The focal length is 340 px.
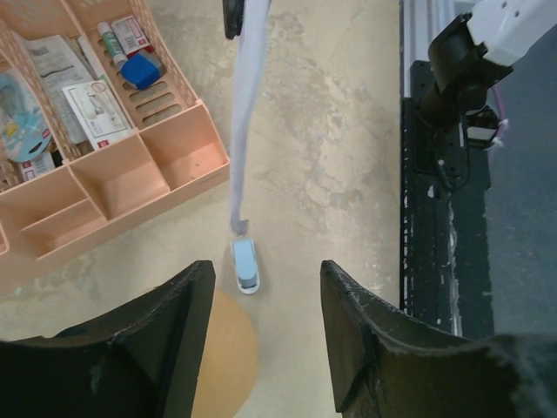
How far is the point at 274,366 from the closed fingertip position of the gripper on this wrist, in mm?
286

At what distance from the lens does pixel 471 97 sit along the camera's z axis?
0.40 meters

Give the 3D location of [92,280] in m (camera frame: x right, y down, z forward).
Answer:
(-0.231, 0.084, 0.408)

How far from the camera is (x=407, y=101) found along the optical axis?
20.27 inches

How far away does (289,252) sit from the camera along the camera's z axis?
1.428 feet

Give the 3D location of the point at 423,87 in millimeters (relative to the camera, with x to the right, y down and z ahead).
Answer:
(219, -193, 523)

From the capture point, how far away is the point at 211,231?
17.23 inches

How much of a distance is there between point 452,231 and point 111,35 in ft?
1.86

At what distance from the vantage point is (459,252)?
44.1 centimetres

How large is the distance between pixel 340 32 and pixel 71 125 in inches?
17.25

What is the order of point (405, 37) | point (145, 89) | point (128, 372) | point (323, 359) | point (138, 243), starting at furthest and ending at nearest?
point (405, 37) > point (145, 89) > point (138, 243) > point (323, 359) > point (128, 372)

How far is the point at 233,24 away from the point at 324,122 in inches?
16.07

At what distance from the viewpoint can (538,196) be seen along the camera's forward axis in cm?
47.9

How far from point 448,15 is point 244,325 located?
0.64 metres

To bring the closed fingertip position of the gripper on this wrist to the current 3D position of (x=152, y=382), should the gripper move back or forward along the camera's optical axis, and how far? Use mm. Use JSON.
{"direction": "back", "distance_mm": 73}

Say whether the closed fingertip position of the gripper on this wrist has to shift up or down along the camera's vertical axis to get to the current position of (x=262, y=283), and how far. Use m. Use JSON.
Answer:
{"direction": "down", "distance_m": 0.064}

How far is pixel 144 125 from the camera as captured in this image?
18.76 inches

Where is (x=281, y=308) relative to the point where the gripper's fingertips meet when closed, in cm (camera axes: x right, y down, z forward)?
(0.7, 9.3, 26.3)

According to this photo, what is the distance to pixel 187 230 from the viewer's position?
0.44 m

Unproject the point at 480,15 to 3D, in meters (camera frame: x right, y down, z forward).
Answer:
(0.211, -0.210, 0.357)

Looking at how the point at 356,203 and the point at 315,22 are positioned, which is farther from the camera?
the point at 315,22

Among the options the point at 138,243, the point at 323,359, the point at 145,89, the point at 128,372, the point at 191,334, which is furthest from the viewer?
the point at 145,89

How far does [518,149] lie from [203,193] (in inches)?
18.41

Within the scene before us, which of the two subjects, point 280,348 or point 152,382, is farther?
point 280,348

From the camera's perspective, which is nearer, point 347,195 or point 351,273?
point 351,273

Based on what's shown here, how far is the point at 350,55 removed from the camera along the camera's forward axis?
551 mm

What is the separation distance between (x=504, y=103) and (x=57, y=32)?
686 mm
